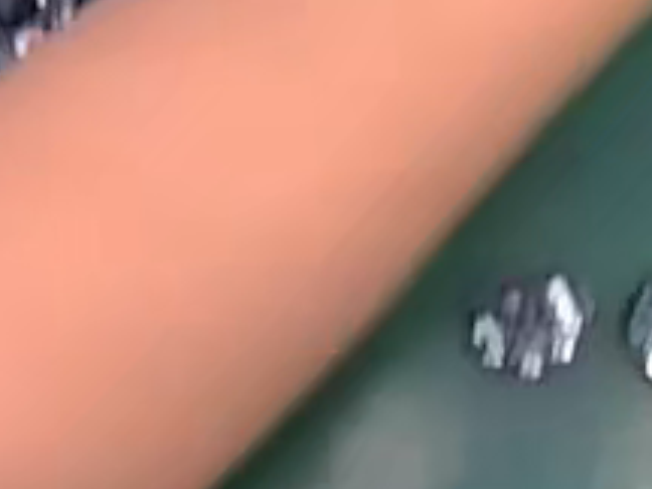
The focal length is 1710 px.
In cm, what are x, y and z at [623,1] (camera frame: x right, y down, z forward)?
(5.5, -4.5, 31.6)

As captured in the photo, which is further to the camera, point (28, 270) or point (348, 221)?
point (348, 221)

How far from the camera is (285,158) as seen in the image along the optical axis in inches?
11.67

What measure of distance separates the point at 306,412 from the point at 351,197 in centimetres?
23.7

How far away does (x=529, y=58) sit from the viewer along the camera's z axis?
1.025ft

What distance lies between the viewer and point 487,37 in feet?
1.01

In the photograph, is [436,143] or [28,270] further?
[436,143]

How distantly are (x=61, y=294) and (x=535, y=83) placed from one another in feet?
0.32

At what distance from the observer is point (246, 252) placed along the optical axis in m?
0.29

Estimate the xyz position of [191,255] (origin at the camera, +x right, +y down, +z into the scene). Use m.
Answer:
(-0.023, 0.002, 0.290)

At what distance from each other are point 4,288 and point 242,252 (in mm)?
43

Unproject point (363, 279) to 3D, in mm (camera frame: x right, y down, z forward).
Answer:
(7, 6, 312)

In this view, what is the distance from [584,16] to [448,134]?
0.111ft

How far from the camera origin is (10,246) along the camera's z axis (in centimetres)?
27.5

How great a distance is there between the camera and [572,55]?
0.32m

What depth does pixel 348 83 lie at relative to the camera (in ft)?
0.98

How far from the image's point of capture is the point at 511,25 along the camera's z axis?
0.31 metres

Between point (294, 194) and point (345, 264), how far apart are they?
0.02 metres

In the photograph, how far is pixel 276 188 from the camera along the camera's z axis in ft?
0.97

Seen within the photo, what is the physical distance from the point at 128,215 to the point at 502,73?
0.245ft
